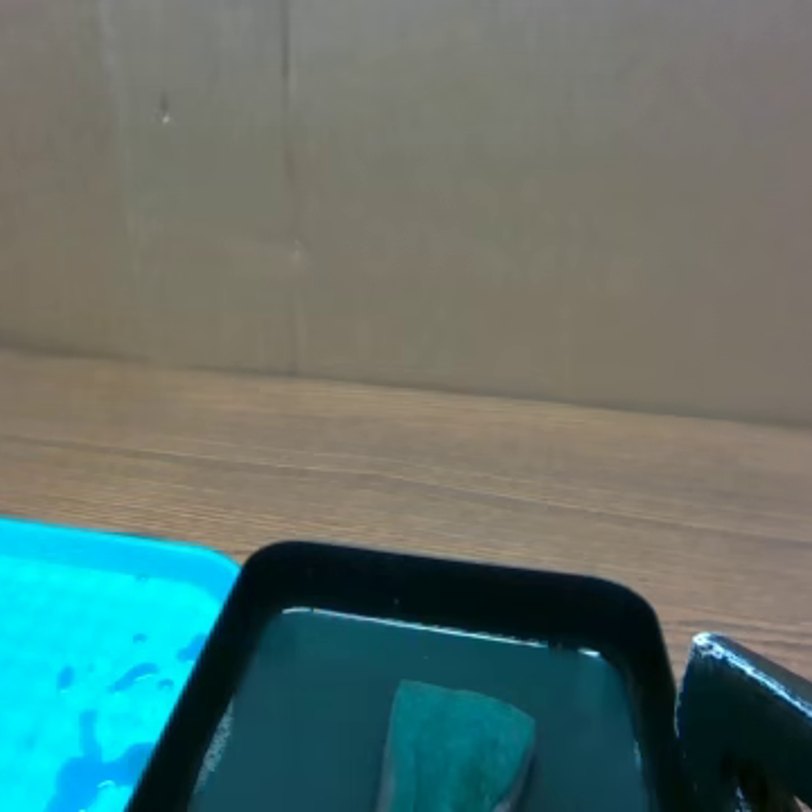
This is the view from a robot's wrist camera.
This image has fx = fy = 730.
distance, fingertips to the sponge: 20 centimetres.
